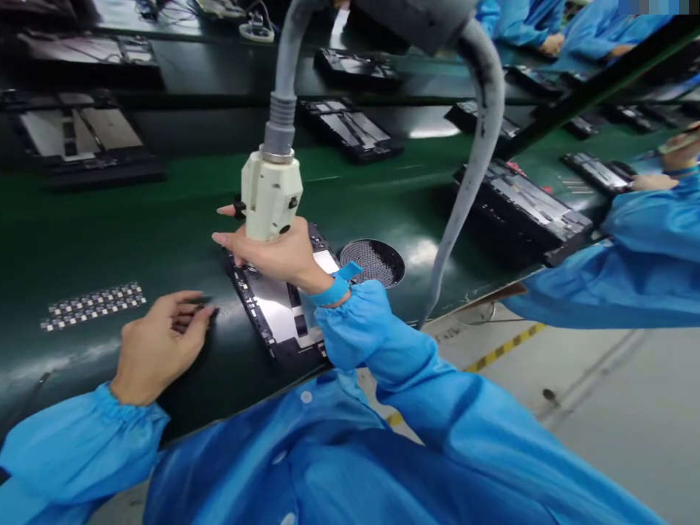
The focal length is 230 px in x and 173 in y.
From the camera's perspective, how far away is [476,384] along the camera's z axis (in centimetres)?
24.5

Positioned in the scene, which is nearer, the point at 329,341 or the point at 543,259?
the point at 329,341

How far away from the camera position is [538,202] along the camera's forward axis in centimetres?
50.2

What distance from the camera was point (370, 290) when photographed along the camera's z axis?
0.838 feet

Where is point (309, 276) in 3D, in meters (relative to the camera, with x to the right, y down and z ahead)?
(-0.042, 0.018, 0.224)

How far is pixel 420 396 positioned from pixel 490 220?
40.8 cm

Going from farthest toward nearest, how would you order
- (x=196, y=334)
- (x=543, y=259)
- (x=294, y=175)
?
(x=543, y=259)
(x=196, y=334)
(x=294, y=175)

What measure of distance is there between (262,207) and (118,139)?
39.4 centimetres

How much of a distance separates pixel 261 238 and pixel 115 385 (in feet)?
0.706

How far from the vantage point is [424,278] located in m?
0.461

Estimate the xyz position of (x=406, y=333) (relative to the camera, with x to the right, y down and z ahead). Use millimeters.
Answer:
(60, 105, 274)

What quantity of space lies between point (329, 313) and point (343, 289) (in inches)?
1.50

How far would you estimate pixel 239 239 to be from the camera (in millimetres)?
192

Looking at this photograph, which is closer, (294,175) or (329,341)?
(294,175)

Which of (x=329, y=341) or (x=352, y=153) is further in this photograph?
(x=352, y=153)

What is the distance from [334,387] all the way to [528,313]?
3.062ft

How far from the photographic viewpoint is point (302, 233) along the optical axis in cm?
21.1

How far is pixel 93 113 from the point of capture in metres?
0.309

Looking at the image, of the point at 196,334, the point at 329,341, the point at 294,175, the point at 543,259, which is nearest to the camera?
the point at 294,175

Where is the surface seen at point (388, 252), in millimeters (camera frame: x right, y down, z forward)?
(63, -22, 419)

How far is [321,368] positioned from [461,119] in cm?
99.5

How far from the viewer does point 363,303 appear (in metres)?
0.245

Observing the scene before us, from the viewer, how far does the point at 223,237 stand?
0.195 m
